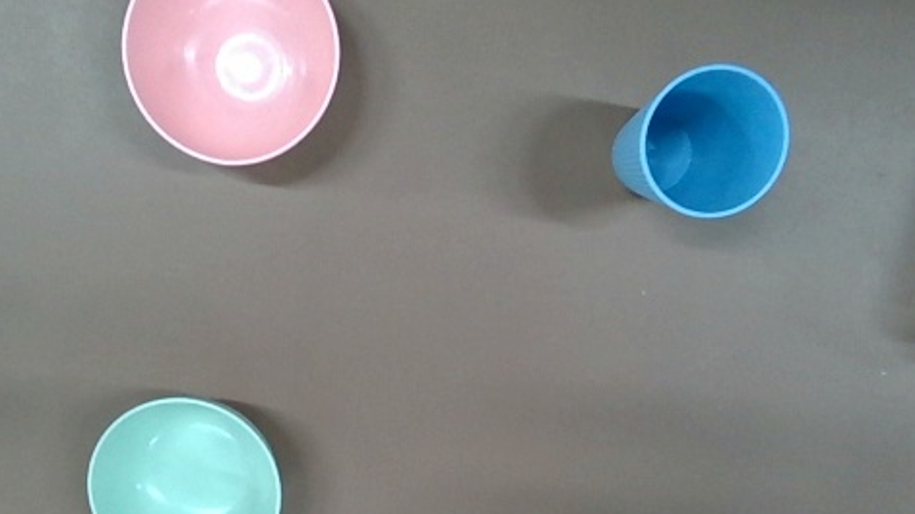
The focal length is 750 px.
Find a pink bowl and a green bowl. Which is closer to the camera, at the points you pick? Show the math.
Pink bowl: pixel (231, 49), depth ≈ 51.0 cm
Green bowl: pixel (185, 483), depth ≈ 57.0 cm
Depths: 51.0 < 57.0
Closer to the camera: pink bowl
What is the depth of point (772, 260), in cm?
52.9
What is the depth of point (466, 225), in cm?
53.1
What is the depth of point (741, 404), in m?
0.549
